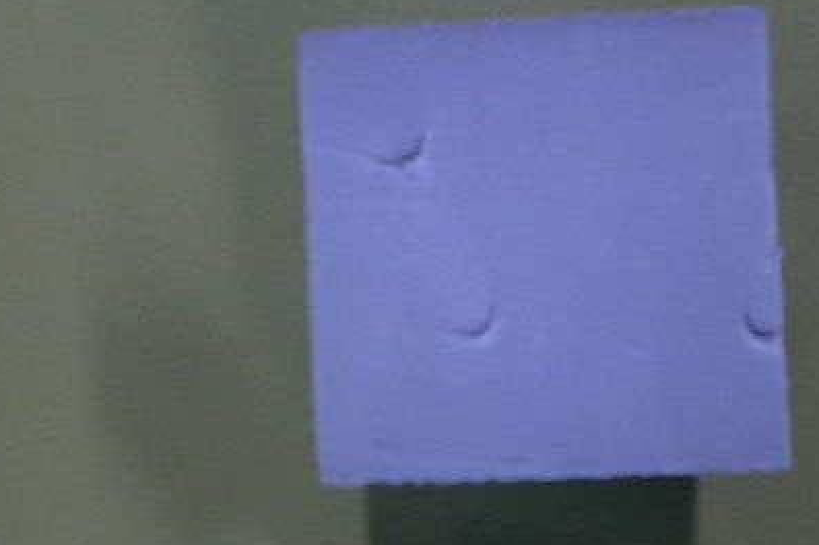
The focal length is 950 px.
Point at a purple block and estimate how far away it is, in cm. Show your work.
Position in the image: (543, 246)
Edge pixels: (309, 260), (777, 238)
Size in pixels = sqrt((777 - 309)**2 + (260 - 238)**2) = 469 px
Real size ~ 6.0 cm
Distance from the camera = focal length * real size / size in pixels = 950 * 6.0 / 469 = 12.2 cm
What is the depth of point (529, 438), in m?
0.12
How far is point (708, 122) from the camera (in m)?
0.12
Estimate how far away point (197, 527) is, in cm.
18.6
